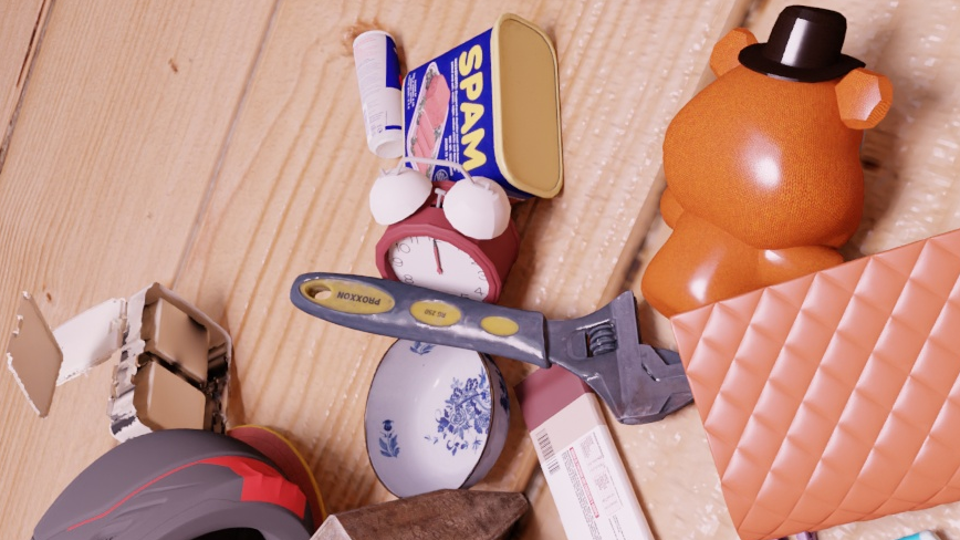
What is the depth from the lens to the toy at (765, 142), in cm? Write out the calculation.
Edge pixels: (789, 6), (707, 305)
Real size across the line of sight ≈ 15.0 cm
Apparent size = √((789 - 707)² + (305 - 6)²) = 310 px
Focal length ≈ 1010 px
Depth = focal length × real size / apparent size = 1010 × 15.0 / 310 = 48.9 cm
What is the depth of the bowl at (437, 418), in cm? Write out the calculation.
Edge pixels: (409, 340), (409, 496)
Real size across the line of sight ≈ 9.9 cm
Apparent size = 496 - 340 = 156 px
Depth = focal length × real size / apparent size = 1010 × 9.9 / 156 = 64.1 cm
